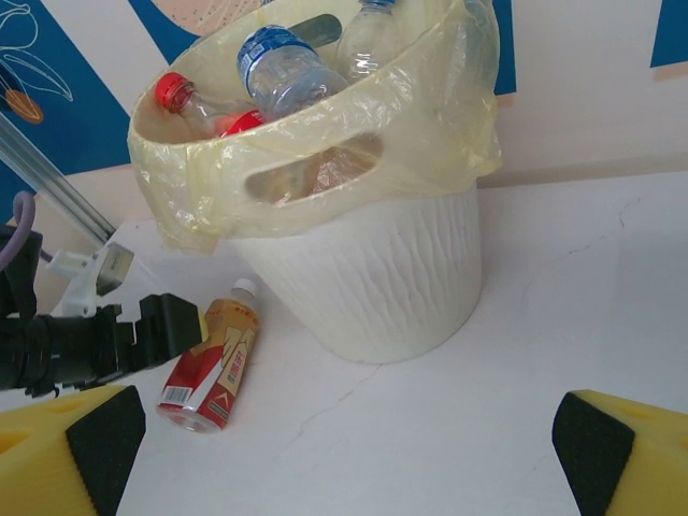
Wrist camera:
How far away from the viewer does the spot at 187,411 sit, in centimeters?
41.8
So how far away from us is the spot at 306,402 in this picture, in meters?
0.444
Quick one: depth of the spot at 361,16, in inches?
14.5
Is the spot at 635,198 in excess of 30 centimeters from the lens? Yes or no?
Yes.
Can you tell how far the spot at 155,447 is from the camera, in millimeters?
471
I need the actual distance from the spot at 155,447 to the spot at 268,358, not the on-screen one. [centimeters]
15.7
